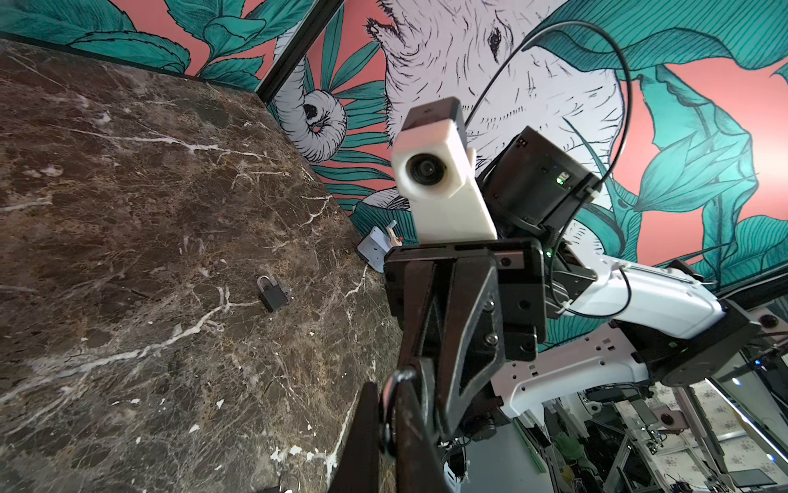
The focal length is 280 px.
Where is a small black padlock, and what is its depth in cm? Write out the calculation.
Pixel: (275, 298)
Endpoints: (259, 276), (280, 307)
Span in the image = sqrt((280 - 259)**2 + (307 - 276)**2) = 37 px
Real span ~ 5.4 cm
Distance from the camera = focal length * real span / span in the image = 280 * 5.4 / 37 = 40.9 cm
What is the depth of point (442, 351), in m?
0.126
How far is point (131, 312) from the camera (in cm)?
26.7
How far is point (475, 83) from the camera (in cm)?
60.6
